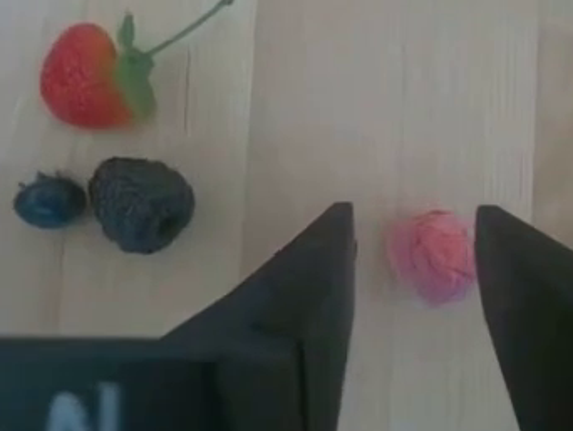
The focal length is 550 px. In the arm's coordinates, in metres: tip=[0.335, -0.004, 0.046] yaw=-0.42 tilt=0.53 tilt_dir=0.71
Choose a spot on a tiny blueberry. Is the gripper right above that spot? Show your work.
Tiny blueberry: at (49, 202)
Spot straight below the gripper: (346, 236)
Error right in the image ≈ -0.078 m
Error up in the image ≈ 0.009 m
Image right, in the arm's axes = (cos(yaw), sin(yaw)) = (cos(-0.42), sin(-0.42)) = (0.913, -0.408)
Image up, in the arm's axes = (-sin(yaw), cos(yaw)) = (0.408, 0.913)
Move = error right × image right + error up × image up = -0.078 × (0.913, -0.408) + 0.009 × (0.408, 0.913) = (-0.068, 0.040) m
Target = tip + move = (0.335, -0.004) + (-0.068, 0.040) = (0.267, 0.036) m
Distance to move = √((-0.068)² + 0.040²) = 0.079 m
Lined up (within 0.02 m)? 0.079 ≥ 0.02, so no
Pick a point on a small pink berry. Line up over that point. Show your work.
Small pink berry: at (431, 257)
Spot straight below the gripper: (346, 236)
Error right in the image ≈ 0.022 m
Error up in the image ≈ -0.005 m
Image right, in the arm's axes = (cos(yaw), sin(yaw)) = (cos(-0.42), sin(-0.42)) = (0.913, -0.408)
Image up, in the arm's axes = (-sin(yaw), cos(yaw)) = (0.408, 0.913)
Move = error right × image right + error up × image up = 0.022 × (0.913, -0.408) + (-0.005) × (0.408, 0.913) = (0.018, -0.014) m
Target = tip + move = (0.335, -0.004) + (0.018, -0.014) = (0.353, -0.018) m
Distance to move = √(0.018² + (-0.014)²) = 0.023 m
Lined up already (within 0.02 m)? 0.023 ≥ 0.02, so no
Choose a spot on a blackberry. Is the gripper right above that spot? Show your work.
Blackberry: at (139, 202)
Spot straight below the gripper: (346, 236)
Error right in the image ≈ -0.056 m
Error up in the image ≈ 0.009 m
Image right, in the arm's axes = (cos(yaw), sin(yaw)) = (cos(-0.42), sin(-0.42)) = (0.913, -0.408)
Image up, in the arm's axes = (-sin(yaw), cos(yaw)) = (0.408, 0.913)
Move = error right × image right + error up × image up = -0.056 × (0.913, -0.408) + 0.009 × (0.408, 0.913) = (-0.047, 0.031) m
Target = tip + move = (0.335, -0.004) + (-0.047, 0.031) = (0.288, 0.027) m
Distance to move = √((-0.047)² + 0.031²) = 0.056 m
Lined up (within 0.02 m)? 0.056 ≥ 0.02, so no
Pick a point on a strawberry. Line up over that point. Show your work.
Strawberry: at (89, 77)
Spot straight below the gripper: (346, 236)
Error right in the image ≈ -0.069 m
Error up in the image ≈ 0.040 m
Image right, in the arm's axes = (cos(yaw), sin(yaw)) = (cos(-0.42), sin(-0.42)) = (0.913, -0.408)
Image up, in the arm's axes = (-sin(yaw), cos(yaw)) = (0.408, 0.913)
Move = error right × image right + error up × image up = -0.069 × (0.913, -0.408) + 0.040 × (0.408, 0.913) = (-0.047, 0.065) m
Target = tip + move = (0.335, -0.004) + (-0.047, 0.065) = (0.288, 0.061) m
Distance to move = √((-0.047)² + 0.065²) = 0.080 m
Lined up already (within 0.02 m)? 0.080 ≥ 0.02, so no
